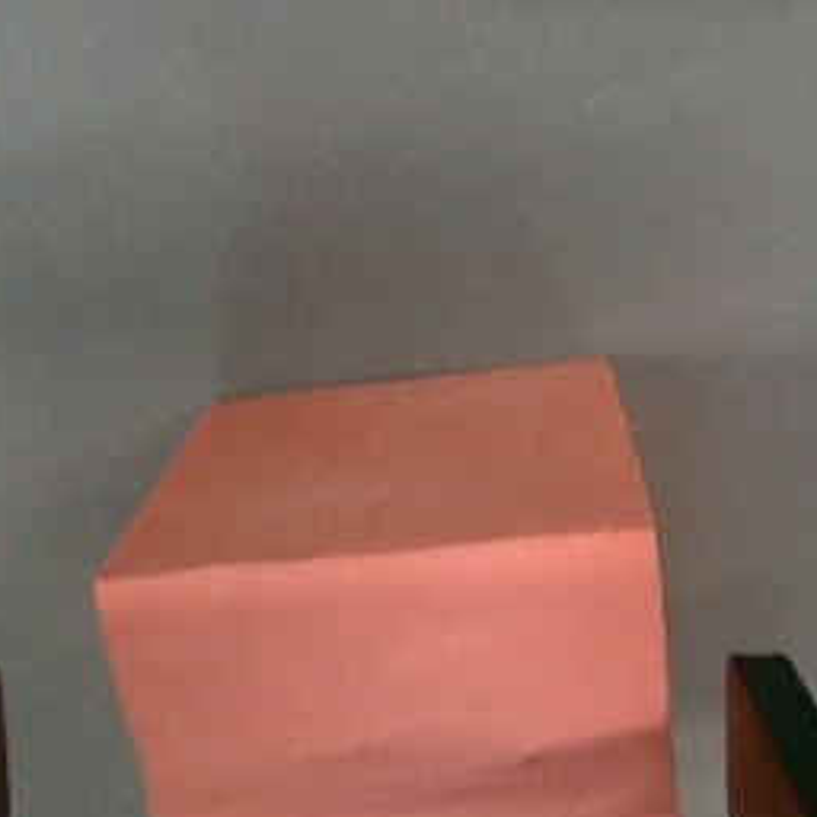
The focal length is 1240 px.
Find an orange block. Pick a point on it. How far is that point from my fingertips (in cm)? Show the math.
Where the fingertips would meet: pixel (366, 681), depth ≈ 16.4 cm
Orange block: pixel (390, 662), depth ≈ 13.1 cm
Ahead = object depth - fingertip depth = 13.1 - 16.4 = -3.3 cm
Right of the fingertips ≈ 0.5 cm
Down from the fingertips ≈ -1.4 cm
Distance = sqrt(ahead^2 + right^2 + down^2) = sqrt((-3.3)^2 + 0.5^2 + (-1.4)^2) = 3.6 cm
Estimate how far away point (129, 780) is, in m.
0.203
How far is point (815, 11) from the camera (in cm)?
17.6
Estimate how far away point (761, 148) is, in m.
0.180
